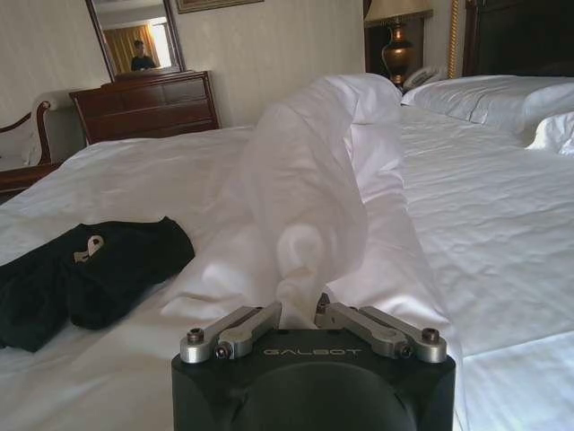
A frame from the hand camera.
Please report the distance between the lens and the T-shirt seen at (99,269).
A: 0.5 metres
B: 0.3 metres

A

I'd like the distance from the camera to the spot at pixel (435,106).
A: 1.0 metres
B: 2.5 metres
C: 1.6 metres
D: 0.6 metres

C

Say which is more distant from the camera: the spot at pixel (192,136) or the spot at pixel (204,39).
A: the spot at pixel (204,39)
B: the spot at pixel (192,136)

A

Based on this photo, what's the distance between the spot at pixel (17,283) and the T-shirt seen at (99,269)?
A: 0.1 metres
B: 0.2 metres

A

Please report the distance between the lens and the spot at pixel (17,283).
A: 0.2 metres
B: 2.5 metres
C: 0.5 metres
D: 1.1 metres

C

Which is the far one, the spot at pixel (71,177) or the spot at pixel (100,93)?
A: the spot at pixel (71,177)
B: the spot at pixel (100,93)

B

how far away is the spot at pixel (456,323) from the camera in this shot
A: 0.4 metres
B: 1.4 metres
C: 0.8 metres

A

Taking depth into account, what's the distance between the spot at pixel (71,177) and the spot at pixel (435,106)?
A: 0.7 metres
B: 1.5 metres

B

